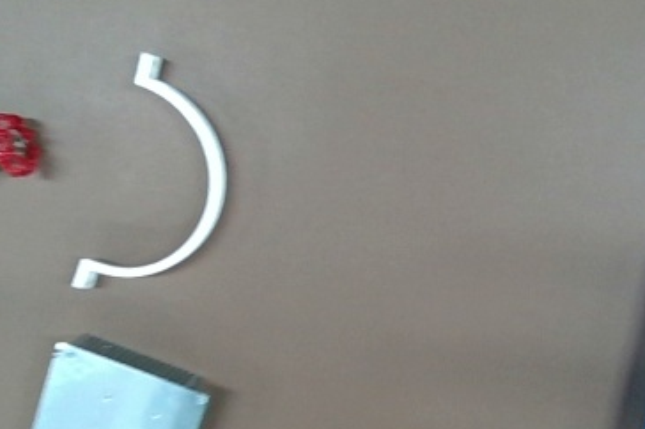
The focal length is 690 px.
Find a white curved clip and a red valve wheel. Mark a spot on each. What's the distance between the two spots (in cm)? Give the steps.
White curved clip: at (147, 77), depth ≈ 53.4 cm
Red valve wheel: at (13, 139), depth ≈ 52.9 cm
Offset across the image ≈ 11.4 cm
Depth offset = 53.4 - 52.9 = 0.5 cm
Distance = √(offset across the image² + depth offset²) = √(11.4² + 0.5²) = 11.4 cm
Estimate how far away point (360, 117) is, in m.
0.554
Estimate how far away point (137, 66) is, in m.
0.552
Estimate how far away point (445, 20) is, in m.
0.540
